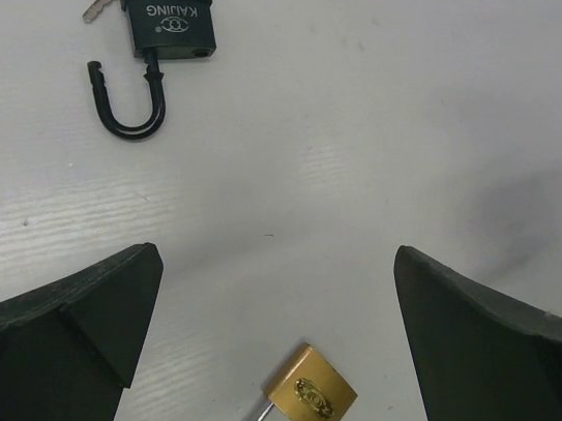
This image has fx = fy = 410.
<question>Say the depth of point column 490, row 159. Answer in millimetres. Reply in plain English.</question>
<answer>The camera is separated from point column 490, row 159 by 385 millimetres.</answer>
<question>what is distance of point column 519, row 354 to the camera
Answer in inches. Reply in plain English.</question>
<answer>Point column 519, row 354 lies at roughly 2.6 inches from the camera.</answer>
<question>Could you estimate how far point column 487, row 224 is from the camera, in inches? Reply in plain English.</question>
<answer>Seen from the camera, point column 487, row 224 lies at a depth of 14.8 inches.</answer>
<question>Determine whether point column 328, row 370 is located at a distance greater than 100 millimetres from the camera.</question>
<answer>yes</answer>
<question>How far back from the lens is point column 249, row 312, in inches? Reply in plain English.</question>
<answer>Looking through the camera, point column 249, row 312 is about 11.1 inches away.</answer>
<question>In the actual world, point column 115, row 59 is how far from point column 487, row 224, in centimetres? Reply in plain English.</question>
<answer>A string stretched from point column 115, row 59 to point column 487, row 224 would measure 34.2 centimetres.</answer>
